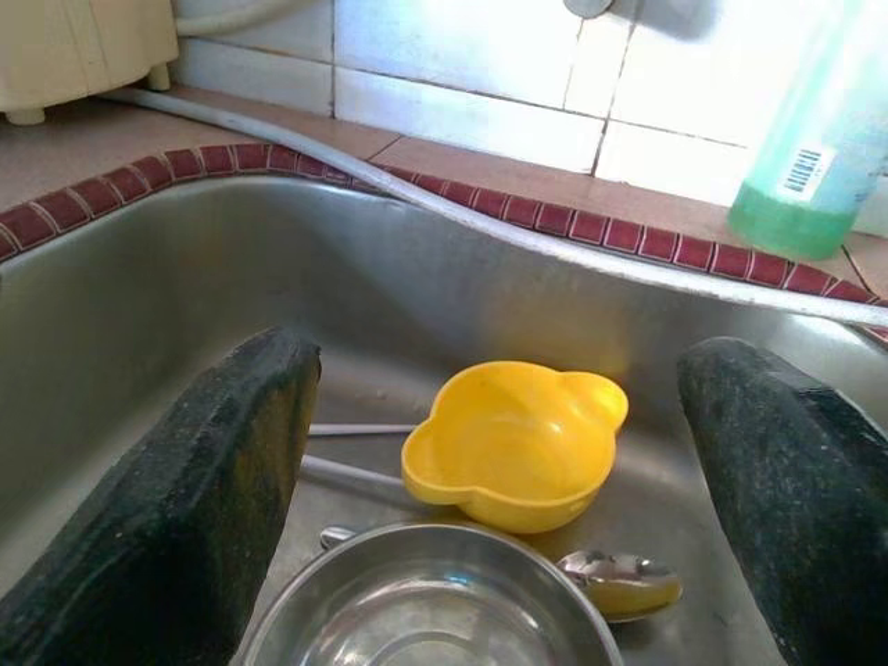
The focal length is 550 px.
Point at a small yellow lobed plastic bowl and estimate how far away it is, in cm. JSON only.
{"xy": [514, 444], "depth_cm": 34.1}
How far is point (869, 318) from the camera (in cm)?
26.0
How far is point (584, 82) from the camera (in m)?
0.35
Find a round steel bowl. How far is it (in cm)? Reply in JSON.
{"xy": [432, 611], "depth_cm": 28.4}
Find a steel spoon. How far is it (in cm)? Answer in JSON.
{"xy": [620, 575], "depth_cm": 29.4}
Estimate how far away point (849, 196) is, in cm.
28.4
